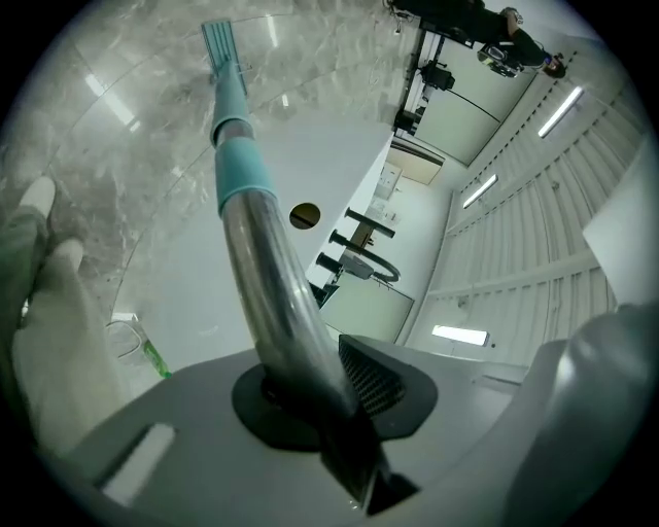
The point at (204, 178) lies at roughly 0.49 meters from the camera.
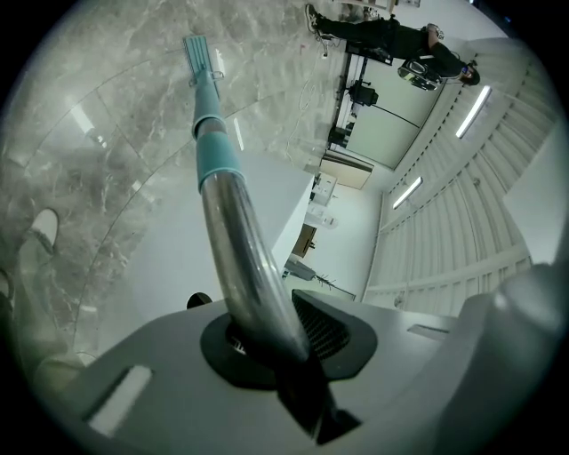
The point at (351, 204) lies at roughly 4.38 meters from the camera.
